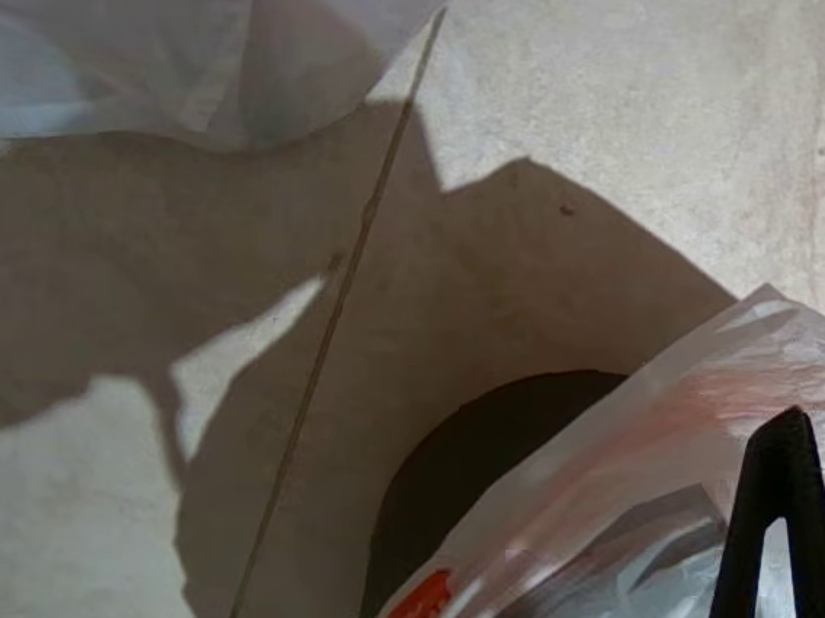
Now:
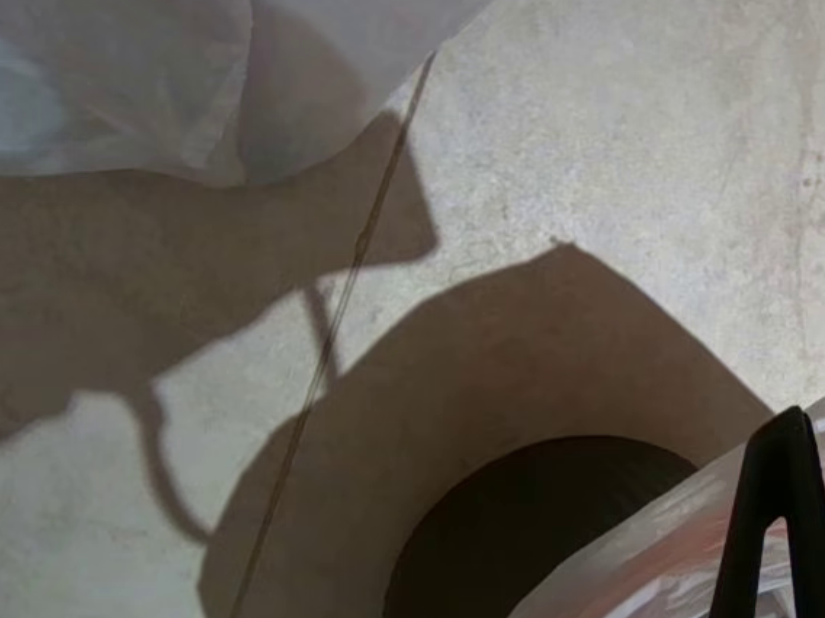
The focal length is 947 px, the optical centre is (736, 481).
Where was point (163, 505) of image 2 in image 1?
[174, 478]
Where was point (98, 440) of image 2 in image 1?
[107, 410]
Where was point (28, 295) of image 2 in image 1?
[32, 263]
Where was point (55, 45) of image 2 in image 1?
[54, 3]
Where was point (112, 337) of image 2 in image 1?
[117, 306]
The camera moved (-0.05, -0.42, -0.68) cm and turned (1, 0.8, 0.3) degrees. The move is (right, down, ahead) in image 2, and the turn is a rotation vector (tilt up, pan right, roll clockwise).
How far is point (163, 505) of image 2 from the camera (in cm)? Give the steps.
Same point in image 1: (174, 478)
Lens distortion: small
Without the rotation = (174, 478) rotated by (-1, -0.8, -0.3) degrees = (156, 498)
Shift in x = 156 - 163 = -7 px, too small to triangulate
Depth ~ 41.0 cm
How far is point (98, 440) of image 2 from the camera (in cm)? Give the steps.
Same point in image 1: (107, 410)
Lens distortion: small
Without the rotation = (107, 410) rotated by (-1, -0.8, -0.3) degrees = (88, 429)
Shift in y = 429 - 440 = -11 px
Pixels from centre = 429 - 481 = -52 px
Depth = (focal length * move down - pixels from centre * move ahead) / shift = (947 * (-0.42) - (-52) * (-0.68)) / (-11) = (-397.74 - 35.36) / (-11) = -433.1 / (-11) = 39.4 cm
